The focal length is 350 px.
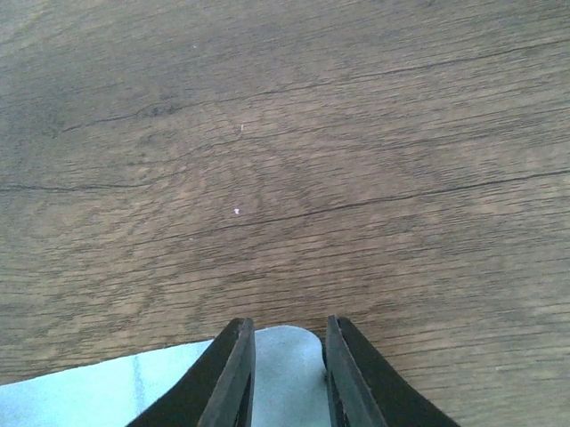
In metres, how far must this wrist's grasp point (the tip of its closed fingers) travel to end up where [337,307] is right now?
0.017

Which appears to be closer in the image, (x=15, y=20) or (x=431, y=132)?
(x=431, y=132)

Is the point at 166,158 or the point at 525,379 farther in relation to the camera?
the point at 166,158

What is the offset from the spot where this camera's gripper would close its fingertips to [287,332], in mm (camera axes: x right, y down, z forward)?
(0, 0, 5)

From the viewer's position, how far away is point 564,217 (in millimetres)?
95

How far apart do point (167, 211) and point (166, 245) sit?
1.1cm

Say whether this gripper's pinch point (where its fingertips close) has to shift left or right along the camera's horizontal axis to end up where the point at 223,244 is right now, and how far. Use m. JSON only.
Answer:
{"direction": "left", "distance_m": 0.020}

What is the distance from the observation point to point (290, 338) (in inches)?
3.92

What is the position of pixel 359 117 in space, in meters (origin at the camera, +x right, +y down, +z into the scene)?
(0.024, -0.030, 0.108)

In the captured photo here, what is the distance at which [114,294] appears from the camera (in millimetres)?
110

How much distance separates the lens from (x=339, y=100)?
11.0 centimetres

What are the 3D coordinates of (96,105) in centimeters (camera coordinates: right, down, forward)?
(-6.6, -3.8, 12.2)

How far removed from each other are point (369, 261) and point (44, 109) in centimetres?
12.6

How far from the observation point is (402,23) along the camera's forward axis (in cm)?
11.1

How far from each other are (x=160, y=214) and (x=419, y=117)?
87 millimetres

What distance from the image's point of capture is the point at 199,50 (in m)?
0.120

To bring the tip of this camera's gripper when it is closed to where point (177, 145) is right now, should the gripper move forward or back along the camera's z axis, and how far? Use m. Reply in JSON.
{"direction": "forward", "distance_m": 0.020}

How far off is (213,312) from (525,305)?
87 millimetres

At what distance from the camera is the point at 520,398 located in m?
0.090

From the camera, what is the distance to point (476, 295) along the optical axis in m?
0.095

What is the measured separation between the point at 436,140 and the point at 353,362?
0.069 metres

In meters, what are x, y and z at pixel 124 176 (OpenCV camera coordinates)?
(-0.053, -0.012, 0.116)

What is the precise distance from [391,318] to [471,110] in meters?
0.066

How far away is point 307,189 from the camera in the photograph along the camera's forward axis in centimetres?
10.7
